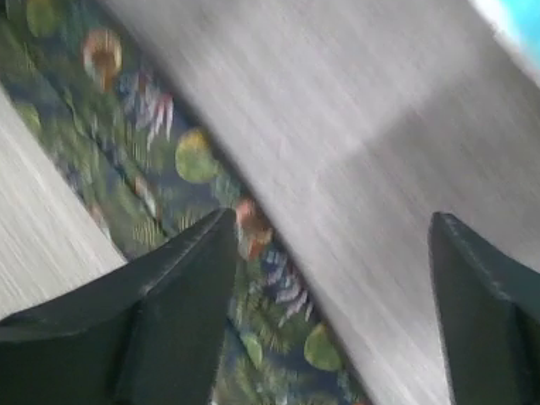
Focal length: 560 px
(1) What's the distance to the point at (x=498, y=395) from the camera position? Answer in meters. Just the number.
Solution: 0.087
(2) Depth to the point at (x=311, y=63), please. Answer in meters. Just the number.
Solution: 0.214
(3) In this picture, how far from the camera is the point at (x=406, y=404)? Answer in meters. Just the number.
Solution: 0.228
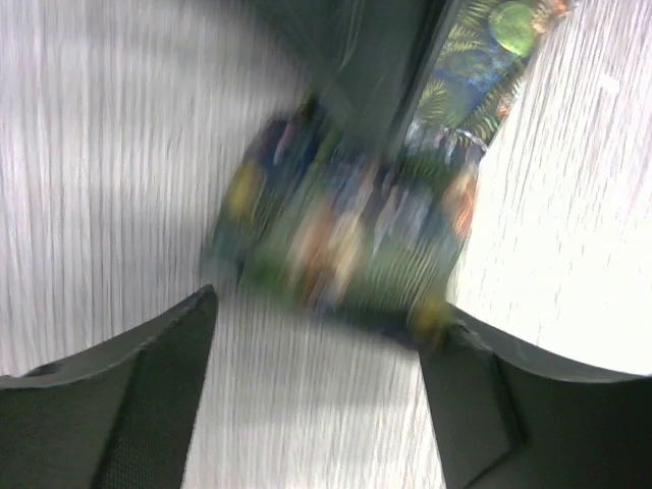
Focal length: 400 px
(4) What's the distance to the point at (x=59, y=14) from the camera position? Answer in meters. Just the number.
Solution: 0.128
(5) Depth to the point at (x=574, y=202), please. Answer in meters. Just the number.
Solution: 0.161
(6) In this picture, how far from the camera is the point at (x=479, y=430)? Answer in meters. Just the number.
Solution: 0.086
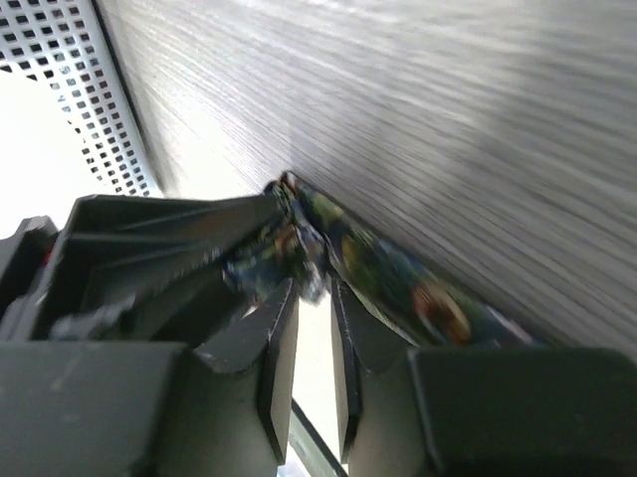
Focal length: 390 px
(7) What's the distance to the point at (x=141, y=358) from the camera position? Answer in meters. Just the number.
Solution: 0.035
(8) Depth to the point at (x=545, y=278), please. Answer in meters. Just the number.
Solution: 0.087
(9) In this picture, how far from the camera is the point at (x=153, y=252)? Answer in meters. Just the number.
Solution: 0.148
